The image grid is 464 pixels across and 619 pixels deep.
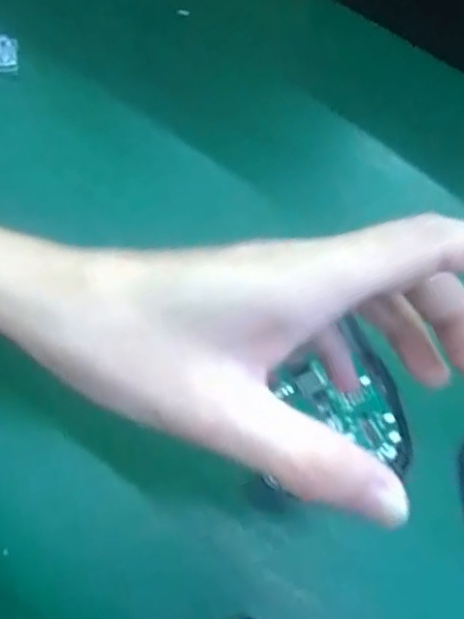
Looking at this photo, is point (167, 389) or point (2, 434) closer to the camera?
point (167, 389)

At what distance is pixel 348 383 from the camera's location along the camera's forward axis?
0.238m

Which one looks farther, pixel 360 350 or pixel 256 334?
pixel 360 350

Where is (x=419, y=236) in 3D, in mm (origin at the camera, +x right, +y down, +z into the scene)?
(50, -20, 160)

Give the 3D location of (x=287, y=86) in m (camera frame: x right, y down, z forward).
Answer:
(0.043, -0.173, 0.450)

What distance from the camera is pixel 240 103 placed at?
0.468m

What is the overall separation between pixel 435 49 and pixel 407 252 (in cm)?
30.2

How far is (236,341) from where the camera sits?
154 mm

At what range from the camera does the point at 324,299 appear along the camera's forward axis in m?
0.156

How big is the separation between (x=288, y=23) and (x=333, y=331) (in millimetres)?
285

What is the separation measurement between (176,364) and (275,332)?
0.027m

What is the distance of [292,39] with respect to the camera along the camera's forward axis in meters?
0.422

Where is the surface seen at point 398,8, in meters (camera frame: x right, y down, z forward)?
(0.114, -0.206, 0.395)

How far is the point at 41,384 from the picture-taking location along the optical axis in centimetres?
29.2

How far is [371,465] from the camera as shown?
0.159 metres

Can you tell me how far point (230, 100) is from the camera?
0.468 meters

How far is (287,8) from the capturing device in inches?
15.91

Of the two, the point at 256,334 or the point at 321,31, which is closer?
the point at 256,334

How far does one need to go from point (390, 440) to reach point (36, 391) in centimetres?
16.9

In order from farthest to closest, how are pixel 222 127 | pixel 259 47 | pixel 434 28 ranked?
1. pixel 222 127
2. pixel 259 47
3. pixel 434 28

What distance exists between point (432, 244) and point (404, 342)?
0.060 meters

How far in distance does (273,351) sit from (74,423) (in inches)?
6.62

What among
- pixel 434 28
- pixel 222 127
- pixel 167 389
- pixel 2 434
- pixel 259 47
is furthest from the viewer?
pixel 222 127
